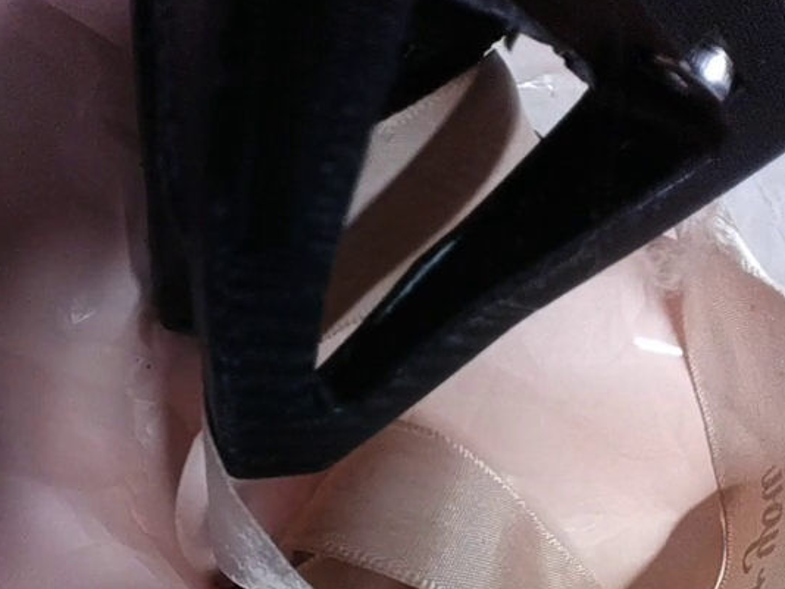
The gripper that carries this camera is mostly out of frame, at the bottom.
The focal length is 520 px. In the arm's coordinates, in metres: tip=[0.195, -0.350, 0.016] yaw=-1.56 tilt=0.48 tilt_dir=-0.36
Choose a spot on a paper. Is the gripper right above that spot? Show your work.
Paper: at (0, 337)
Going straight down, the gripper lands at: (344, 579)
Error right in the image ≈ -0.064 m
Error up in the image ≈ 0.050 m
Image right, in the arm's axes = (cos(yaw), sin(yaw)) = (cos(-1.56), sin(-1.56)) = (0.011, -1.000)
Image up, in the arm's axes = (-sin(yaw), cos(yaw)) = (1.000, 0.011)
Move = error right × image right + error up × image up = -0.064 × (0.011, -1.000) + 0.050 × (1.000, 0.011) = (0.049, 0.065) m
New position = tip + move = (0.195, -0.350) + (0.049, 0.065) = (0.244, -0.285) m
Distance to move = √(0.049² + 0.065²) = 0.081 m
Lined up (within 0.02 m)? 0.081 ≥ 0.02, so no
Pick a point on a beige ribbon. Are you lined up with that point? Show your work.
Beige ribbon: at (485, 533)
Going straight down, the gripper lands at: (344, 579)
Error right in the image ≈ 0.023 m
Error up in the image ≈ 0.014 m
Image right, in the arm's axes = (cos(yaw), sin(yaw)) = (cos(-1.56), sin(-1.56)) = (0.011, -1.000)
Image up, in the arm's axes = (-sin(yaw), cos(yaw)) = (1.000, 0.011)
Move = error right × image right + error up × image up = 0.023 × (0.011, -1.000) + 0.014 × (1.000, 0.011) = (0.014, -0.023) m
New position = tip + move = (0.195, -0.350) + (0.014, -0.023) = (0.209, -0.373) m
Distance to move = √(0.014² + (-0.023)²) = 0.027 m
Lined up (within 0.02 m)? 0.027 ≥ 0.02, so no
